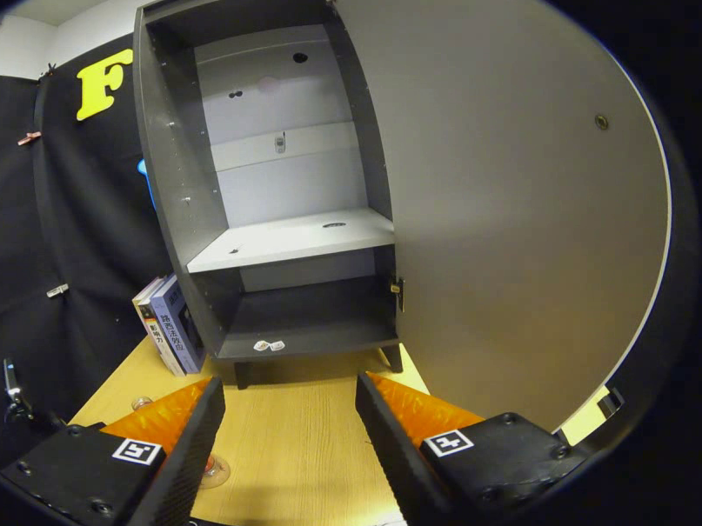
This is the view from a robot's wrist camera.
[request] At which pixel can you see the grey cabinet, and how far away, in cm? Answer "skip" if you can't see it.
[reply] (x=281, y=196), 56.1 centimeters
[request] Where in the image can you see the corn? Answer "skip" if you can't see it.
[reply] skip
